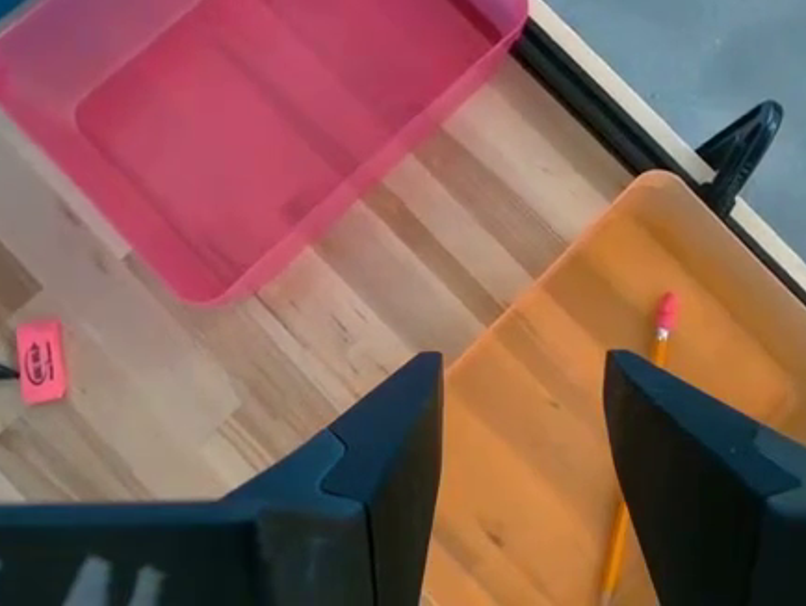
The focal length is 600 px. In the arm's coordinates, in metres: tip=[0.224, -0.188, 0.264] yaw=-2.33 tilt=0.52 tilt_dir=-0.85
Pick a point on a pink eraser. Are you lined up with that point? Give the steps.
Pink eraser: at (39, 335)
Where the gripper would land: (469, 371)
Gap right in the picture ≈ -0.259 m
Gap up in the picture ≈ 0.019 m
Picture right, in the arm's axes = (cos(yaw), sin(yaw)) = (cos(-2.33), sin(-2.33)) = (-0.688, -0.725)
Picture up, in the arm's axes = (-sin(yaw), cos(yaw)) = (0.725, -0.688)
Move = gap right × picture right + gap up × picture up = -0.259 × (-0.688, -0.725) + 0.019 × (0.725, -0.688) = (0.192, 0.175) m
New position = tip + move = (0.224, -0.188) + (0.192, 0.175) = (0.416, -0.013) m
Length of the move = √(0.192² + 0.175²) = 0.260 m
Lined up (within 0.02 m)? 0.260 ≥ 0.02, so no
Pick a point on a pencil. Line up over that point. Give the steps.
Pencil: at (667, 307)
Where the gripper would land: (469, 371)
Gap right in the picture ≈ 0.126 m
Gap up in the picture ≈ 0.040 m
Picture right, in the arm's axes = (cos(yaw), sin(yaw)) = (cos(-2.33), sin(-2.33)) = (-0.688, -0.725)
Picture up, in the arm's axes = (-sin(yaw), cos(yaw)) = (0.725, -0.688)
Move = gap right × picture right + gap up × picture up = 0.126 × (-0.688, -0.725) + 0.040 × (0.725, -0.688) = (-0.058, -0.119) m
New position = tip + move = (0.224, -0.188) + (-0.058, -0.119) = (0.166, -0.307) m
Length of the move = √((-0.058)² + (-0.119)²) = 0.132 m
Lined up before moving (within 0.02 m)? 0.132 ≥ 0.02, so no
